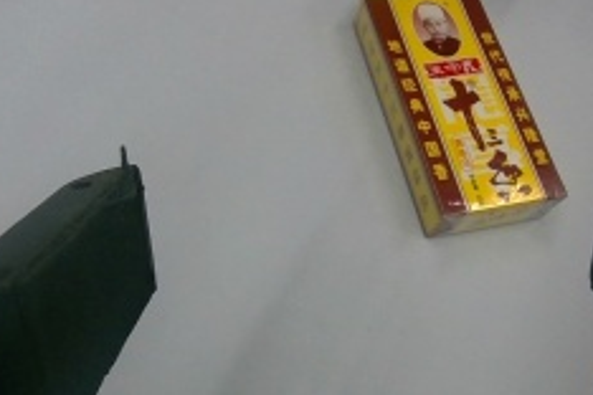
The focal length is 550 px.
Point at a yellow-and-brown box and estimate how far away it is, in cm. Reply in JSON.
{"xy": [480, 170], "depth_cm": 22.6}
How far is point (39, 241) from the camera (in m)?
0.073
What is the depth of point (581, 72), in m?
0.293
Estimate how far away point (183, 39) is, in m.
0.256
